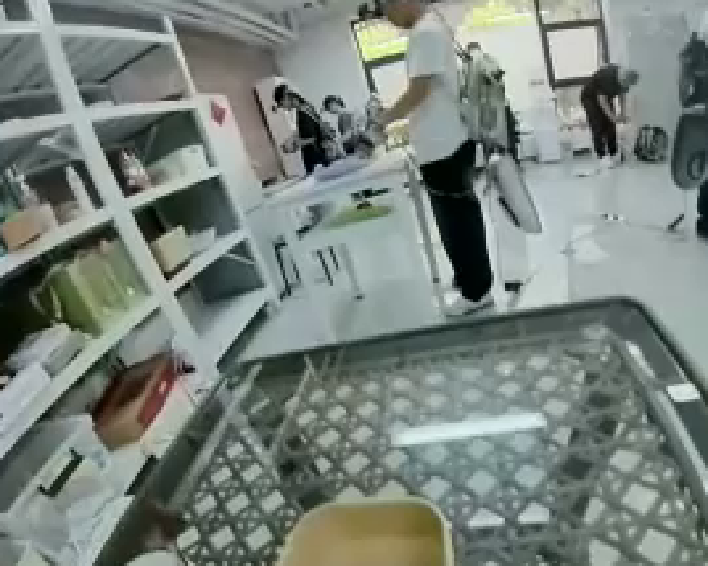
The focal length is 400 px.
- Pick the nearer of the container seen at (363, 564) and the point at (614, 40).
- The closer one is the container seen at (363, 564).
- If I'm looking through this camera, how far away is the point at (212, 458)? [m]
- The point at (212, 458) sits about 0.43 metres away.
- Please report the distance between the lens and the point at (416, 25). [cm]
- Around 156 centimetres.
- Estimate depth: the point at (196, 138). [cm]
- Somewhere near 245 centimetres.
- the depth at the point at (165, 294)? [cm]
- The depth is 173 centimetres.
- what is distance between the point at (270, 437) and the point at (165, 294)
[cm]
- ~150 centimetres
